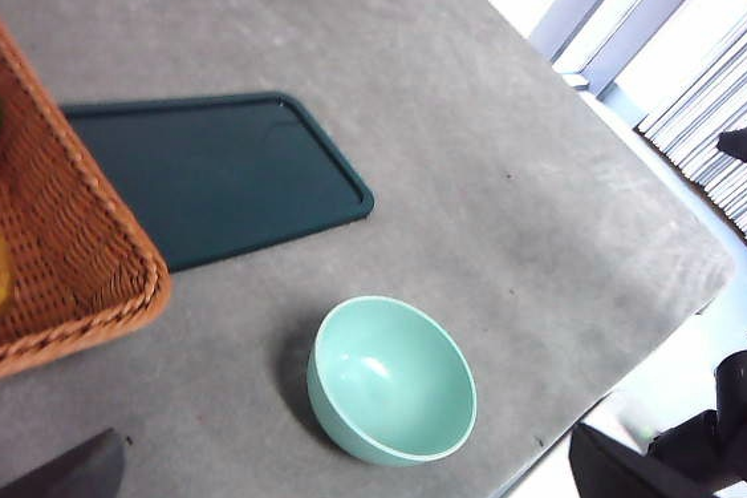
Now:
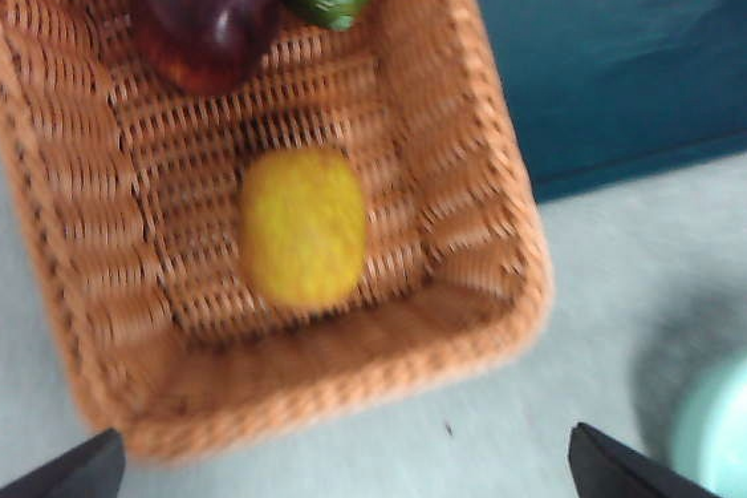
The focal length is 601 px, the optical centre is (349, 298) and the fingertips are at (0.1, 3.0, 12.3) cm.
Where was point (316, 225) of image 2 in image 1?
out of view
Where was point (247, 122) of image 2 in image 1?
out of view
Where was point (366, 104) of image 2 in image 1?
[4, 211]
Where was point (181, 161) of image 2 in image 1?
out of view
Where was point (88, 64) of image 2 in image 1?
out of view
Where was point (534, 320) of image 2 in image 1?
[161, 296]
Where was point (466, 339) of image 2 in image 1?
[109, 313]
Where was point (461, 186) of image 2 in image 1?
[87, 235]
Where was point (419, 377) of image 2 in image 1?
[69, 338]
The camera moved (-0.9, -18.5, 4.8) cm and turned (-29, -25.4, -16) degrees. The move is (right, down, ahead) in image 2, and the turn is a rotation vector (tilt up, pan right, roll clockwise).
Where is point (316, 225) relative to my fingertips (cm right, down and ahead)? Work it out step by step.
In image 1: out of view, so can't triangulate
Depth by eye ≈ 24.7 cm
Right of the camera = (x − centre x) × depth ÷ focal length = (316 − 349) × 24.7 ÷ 601 = -1.4 cm
Down from the camera = (y − centre y) × depth ÷ focal length = (225 − 298) × 24.7 ÷ 601 = -3.0 cm
Offset = (right, down, depth) − fingertips = (-1.4, -3.0, 24.7) − (0.1, 3.0, 12.3) = (-1.5, -6.0, 12.4) cm
Between the fingers? no
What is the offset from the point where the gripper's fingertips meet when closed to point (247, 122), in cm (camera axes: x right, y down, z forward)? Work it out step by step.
In image 1: out of view, so can't triangulate
Depth by eye ≈ 29.3 cm
Right of the camera = (x − centre x) × depth ÷ focal length = (247 − 349) × 29.3 ÷ 601 = -5.0 cm
Down from the camera = (y − centre y) × depth ÷ focal length = (122 − 298) × 29.3 ÷ 601 = -8.6 cm
Offset = (right, down, depth) − fingertips = (-5.0, -8.6, 29.3) − (0.1, 3.0, 12.3) = (-5.1, -11.6, 17.0) cm
Between the fingers? no
